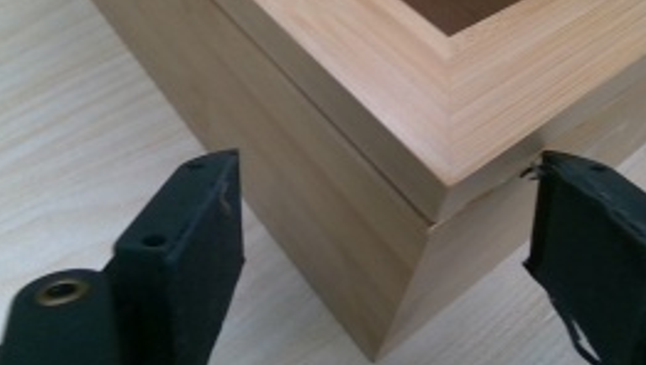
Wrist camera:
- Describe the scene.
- The corner of a light brown wooden box points toward the camera, resting on a pale wood-grain surface. Its top has a frame-like border around a darker opening or panel, and a seam runs around its sides. Two dark gripper fingers reach in from the left and right.
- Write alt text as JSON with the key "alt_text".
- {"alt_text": "Close-up of the corner of a wooden box on a pale tabletop, with dark gripper fingers on either side."}
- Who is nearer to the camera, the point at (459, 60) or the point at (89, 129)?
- the point at (459, 60)
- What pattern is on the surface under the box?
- Light wood grain
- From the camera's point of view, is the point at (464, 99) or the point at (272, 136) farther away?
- the point at (272, 136)
